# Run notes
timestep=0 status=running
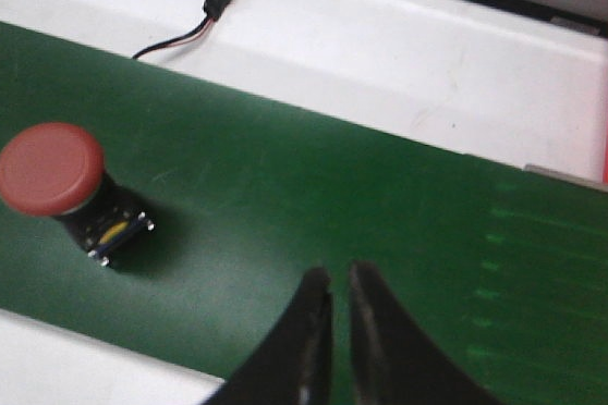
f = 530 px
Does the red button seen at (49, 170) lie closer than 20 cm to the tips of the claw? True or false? true
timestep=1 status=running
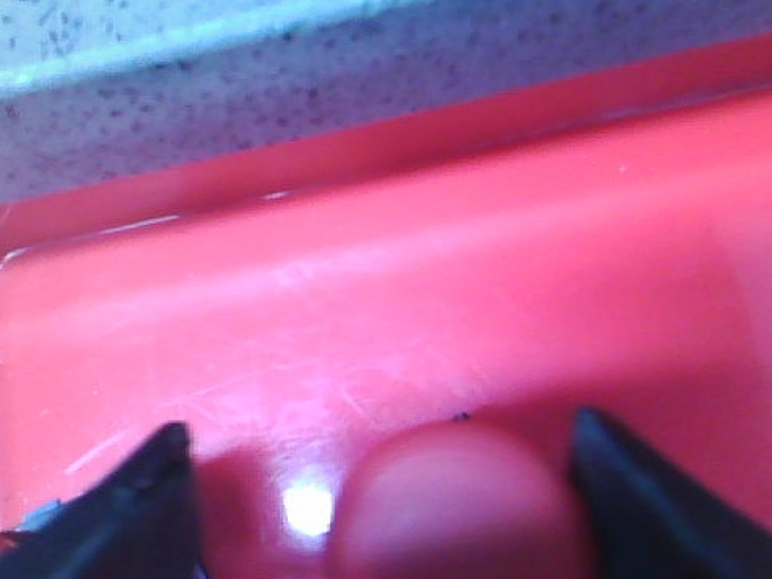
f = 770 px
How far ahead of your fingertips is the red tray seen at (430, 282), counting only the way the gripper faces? 7.7 cm
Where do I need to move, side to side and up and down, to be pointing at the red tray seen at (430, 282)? 1.1 cm right, 0.0 cm up
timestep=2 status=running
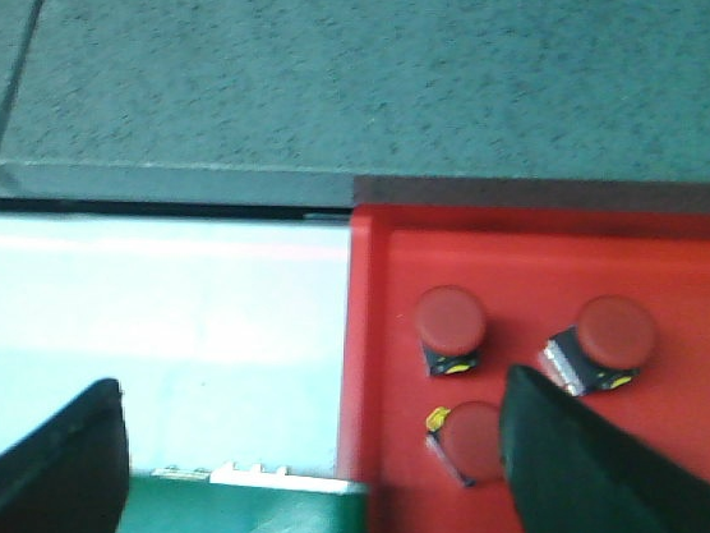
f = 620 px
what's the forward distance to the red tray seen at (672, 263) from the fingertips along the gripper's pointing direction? 26.1 cm
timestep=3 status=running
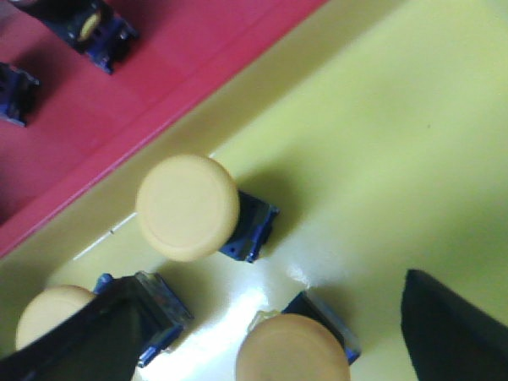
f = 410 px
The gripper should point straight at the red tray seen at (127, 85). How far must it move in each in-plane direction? 8.4 cm left, 4.5 cm up
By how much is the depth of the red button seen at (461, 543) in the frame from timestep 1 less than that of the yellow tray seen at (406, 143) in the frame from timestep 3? 10.3 cm
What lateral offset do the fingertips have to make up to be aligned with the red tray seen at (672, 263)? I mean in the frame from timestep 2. 22.3 cm right
